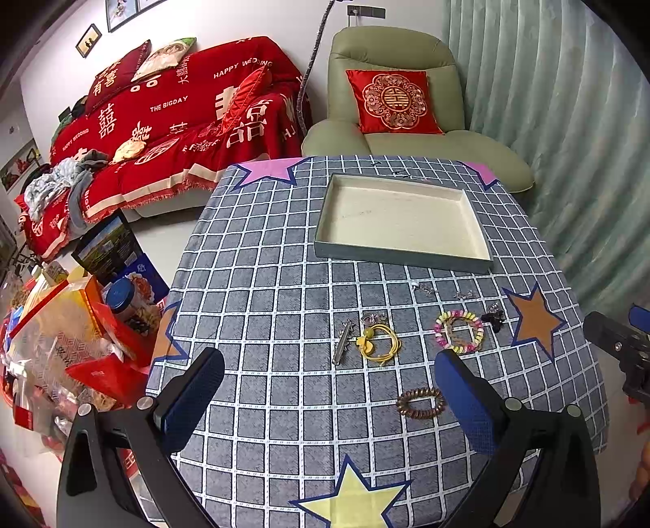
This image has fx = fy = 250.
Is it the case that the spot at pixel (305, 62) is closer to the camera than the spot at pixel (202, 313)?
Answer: Nope.
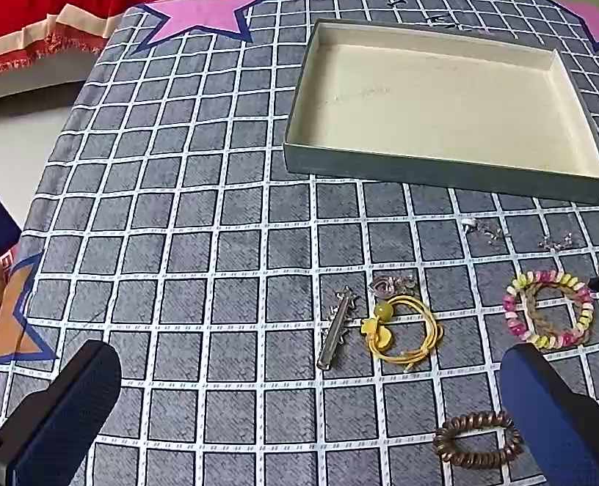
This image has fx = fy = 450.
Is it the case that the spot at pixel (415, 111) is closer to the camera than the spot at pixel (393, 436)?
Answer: Nope.
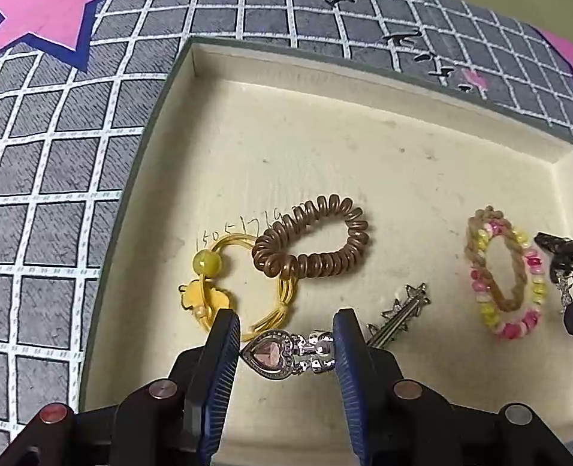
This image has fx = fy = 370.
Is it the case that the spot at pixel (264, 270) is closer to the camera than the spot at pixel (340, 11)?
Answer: Yep.
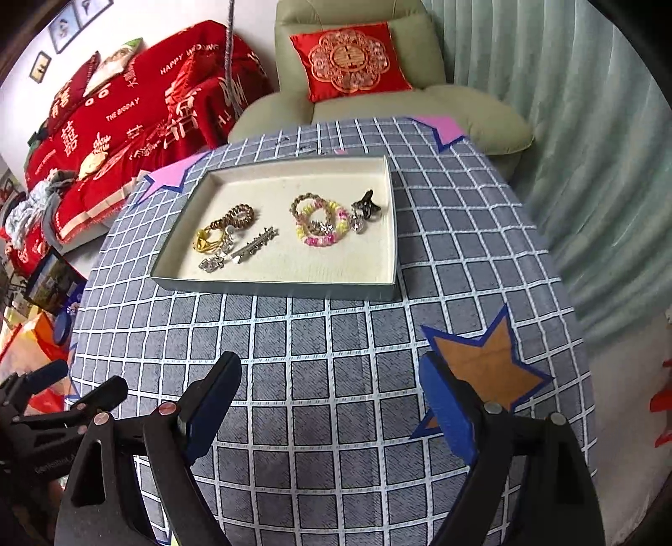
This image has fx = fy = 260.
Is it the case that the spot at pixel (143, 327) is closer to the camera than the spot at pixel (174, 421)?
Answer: Nope.
